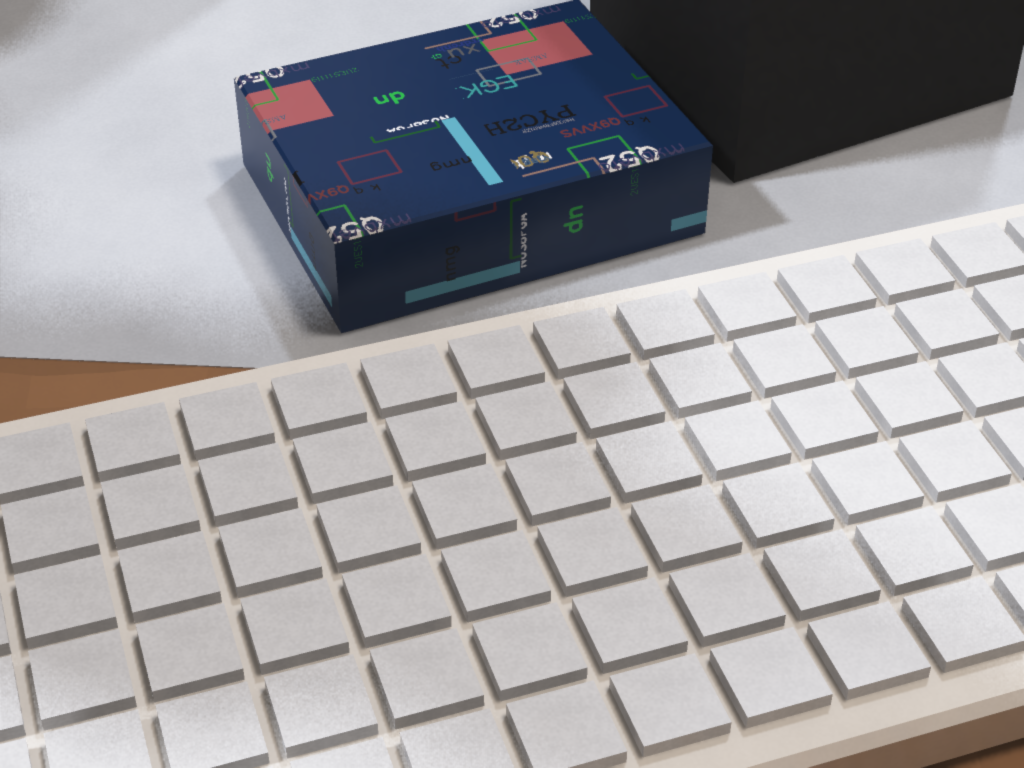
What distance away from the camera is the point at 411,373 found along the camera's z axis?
0.38 meters

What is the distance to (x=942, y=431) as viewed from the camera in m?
0.37

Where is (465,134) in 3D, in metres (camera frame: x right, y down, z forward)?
(-0.011, -0.058, 0.430)

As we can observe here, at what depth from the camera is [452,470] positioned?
36.5cm

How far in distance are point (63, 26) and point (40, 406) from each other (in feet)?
0.52

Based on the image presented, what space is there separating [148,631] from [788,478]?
124 millimetres

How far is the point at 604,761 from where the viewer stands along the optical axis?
1.020 feet

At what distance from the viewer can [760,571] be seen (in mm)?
346

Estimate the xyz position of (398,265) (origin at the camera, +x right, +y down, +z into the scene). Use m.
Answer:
(-0.025, -0.026, 0.412)

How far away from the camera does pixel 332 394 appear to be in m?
0.38

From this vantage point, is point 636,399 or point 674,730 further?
point 636,399

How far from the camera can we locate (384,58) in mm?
455

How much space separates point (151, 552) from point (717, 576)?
10.5 cm

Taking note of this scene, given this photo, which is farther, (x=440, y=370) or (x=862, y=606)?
(x=440, y=370)

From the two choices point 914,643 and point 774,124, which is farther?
point 774,124

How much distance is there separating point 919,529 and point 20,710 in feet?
0.55

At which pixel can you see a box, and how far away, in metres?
[469,161], 0.422 metres

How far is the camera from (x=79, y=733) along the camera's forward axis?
31.4 centimetres
